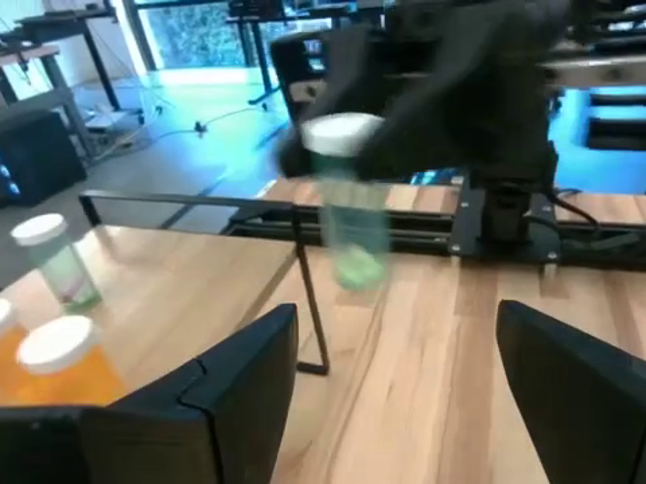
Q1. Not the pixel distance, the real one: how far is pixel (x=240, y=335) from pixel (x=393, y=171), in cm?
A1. 7.6 cm

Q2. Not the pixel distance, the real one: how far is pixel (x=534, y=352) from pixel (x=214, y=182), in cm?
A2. 279.9 cm

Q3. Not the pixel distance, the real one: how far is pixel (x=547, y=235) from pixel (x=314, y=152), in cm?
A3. 45.0 cm

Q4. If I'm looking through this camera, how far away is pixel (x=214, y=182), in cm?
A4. 276.2 cm

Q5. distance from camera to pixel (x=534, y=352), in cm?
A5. 8.3 cm

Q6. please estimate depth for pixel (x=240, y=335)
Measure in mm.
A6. 86 mm

